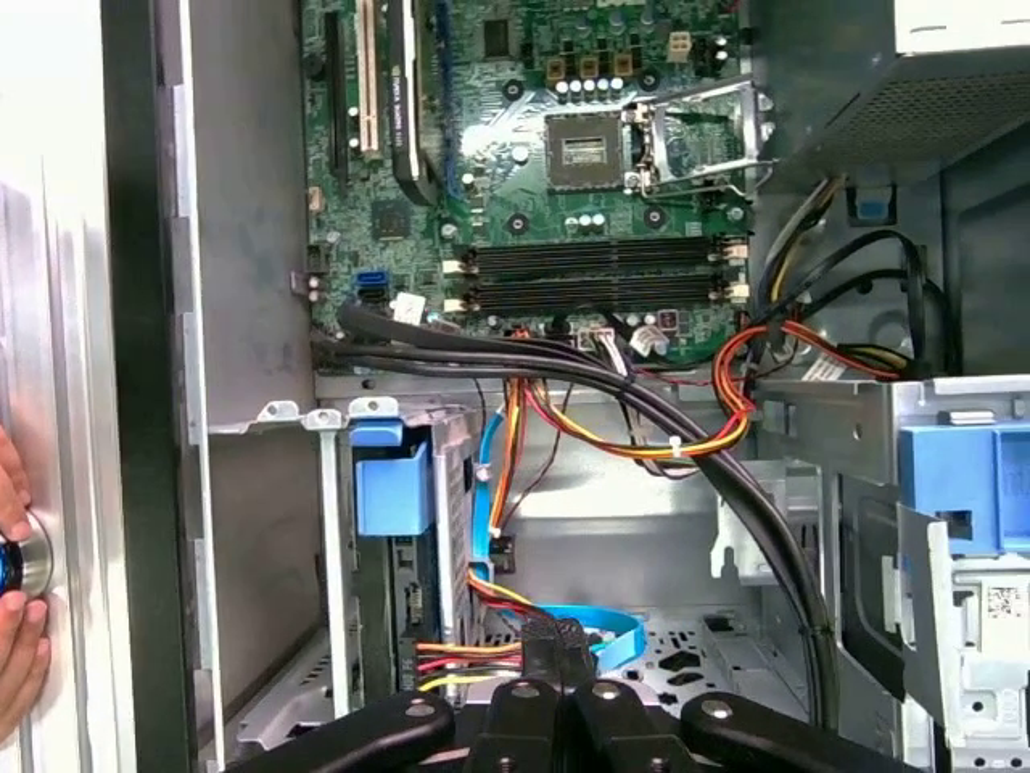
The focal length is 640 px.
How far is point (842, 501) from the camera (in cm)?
24.8
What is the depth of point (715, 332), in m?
0.346
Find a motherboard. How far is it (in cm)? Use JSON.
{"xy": [512, 153], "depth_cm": 35.2}
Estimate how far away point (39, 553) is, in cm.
38.9
